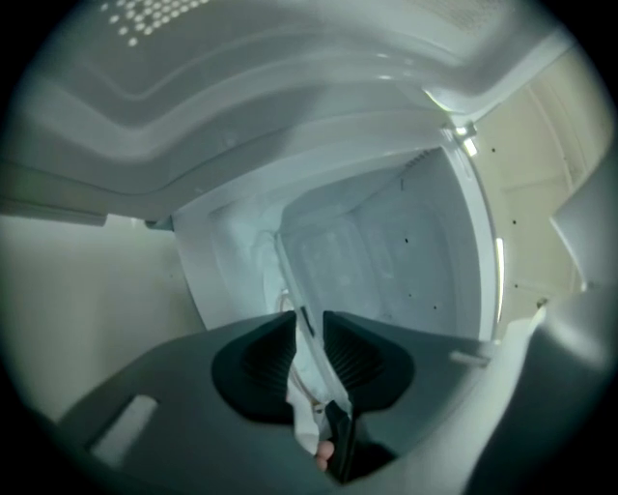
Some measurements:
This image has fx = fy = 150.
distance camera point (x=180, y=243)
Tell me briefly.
Approximately 7.6 cm.
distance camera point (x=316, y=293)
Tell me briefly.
Approximately 31.1 cm.
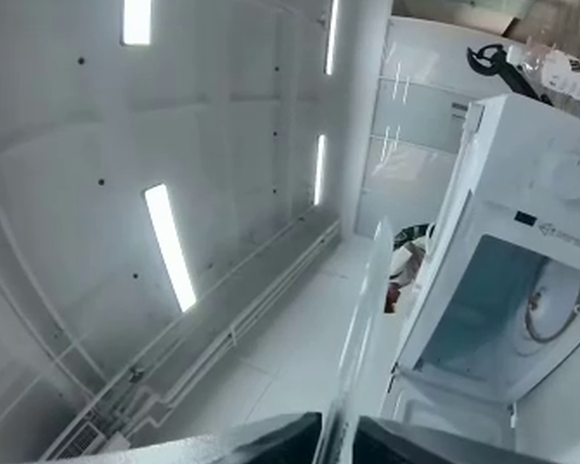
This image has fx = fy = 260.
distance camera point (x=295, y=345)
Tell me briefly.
Approximately 303.0 cm.
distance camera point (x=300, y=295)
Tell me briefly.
Approximately 381.0 cm.
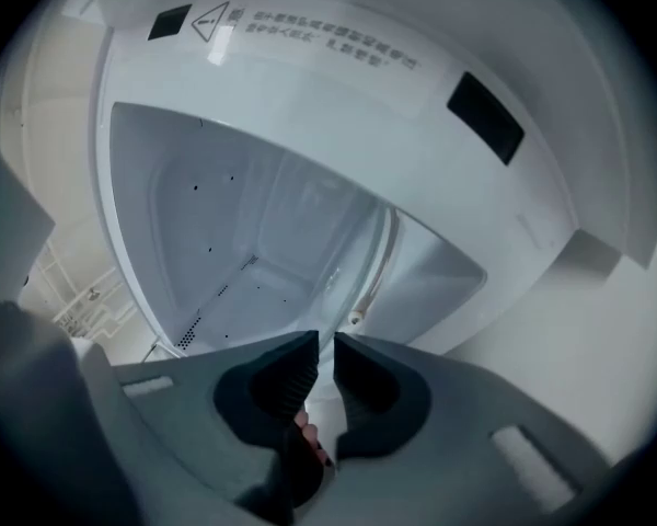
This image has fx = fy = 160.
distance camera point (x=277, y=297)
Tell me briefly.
Approximately 33.1 cm.
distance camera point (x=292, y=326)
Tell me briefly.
Approximately 31.1 cm.
